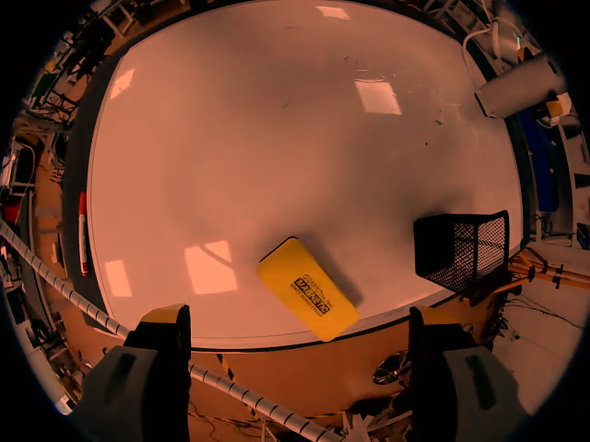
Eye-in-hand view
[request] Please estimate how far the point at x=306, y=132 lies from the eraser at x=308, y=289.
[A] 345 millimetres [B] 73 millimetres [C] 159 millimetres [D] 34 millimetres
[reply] C
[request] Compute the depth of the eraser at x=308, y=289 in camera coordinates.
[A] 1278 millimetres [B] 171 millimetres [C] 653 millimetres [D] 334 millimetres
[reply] B
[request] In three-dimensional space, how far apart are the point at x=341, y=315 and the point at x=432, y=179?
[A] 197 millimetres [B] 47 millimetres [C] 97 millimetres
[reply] A
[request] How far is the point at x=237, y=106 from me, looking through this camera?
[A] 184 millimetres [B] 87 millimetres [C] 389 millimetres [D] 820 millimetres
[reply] A
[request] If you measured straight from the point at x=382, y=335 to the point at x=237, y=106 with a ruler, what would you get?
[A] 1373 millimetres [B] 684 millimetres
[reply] A
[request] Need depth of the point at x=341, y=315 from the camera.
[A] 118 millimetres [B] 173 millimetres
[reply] B
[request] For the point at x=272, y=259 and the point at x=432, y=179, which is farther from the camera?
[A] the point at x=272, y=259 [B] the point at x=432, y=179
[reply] B
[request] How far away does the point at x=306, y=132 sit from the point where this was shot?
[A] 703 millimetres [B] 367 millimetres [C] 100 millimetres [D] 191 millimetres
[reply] D
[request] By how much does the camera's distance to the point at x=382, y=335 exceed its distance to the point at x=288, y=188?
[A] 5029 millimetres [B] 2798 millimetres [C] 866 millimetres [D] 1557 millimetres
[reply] C
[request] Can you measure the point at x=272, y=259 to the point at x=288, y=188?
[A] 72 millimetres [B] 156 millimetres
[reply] A
